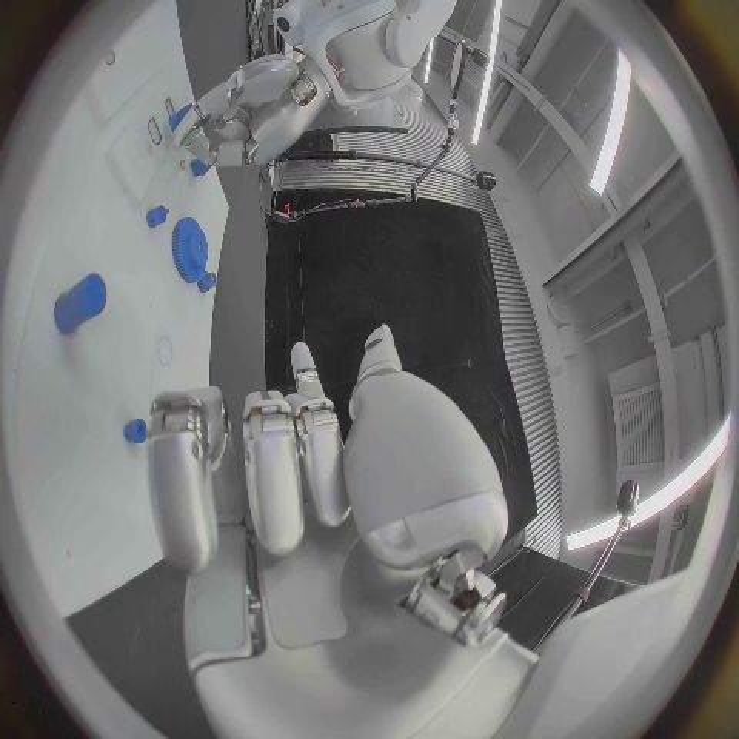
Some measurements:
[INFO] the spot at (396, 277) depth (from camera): 98 centimetres
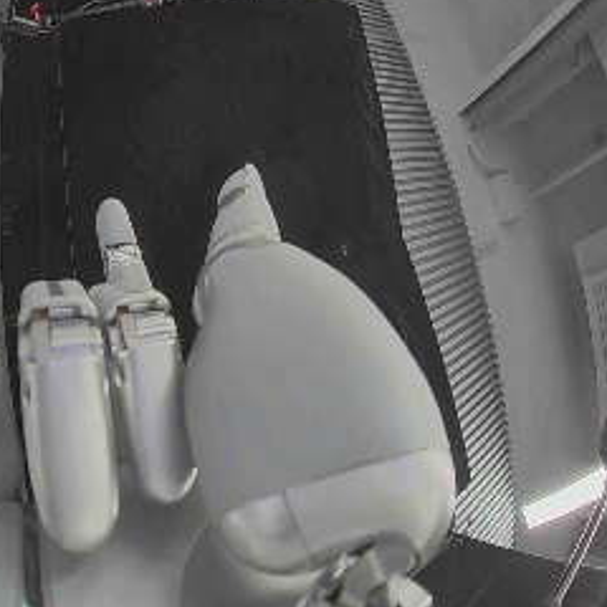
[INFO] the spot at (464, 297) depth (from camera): 158 centimetres
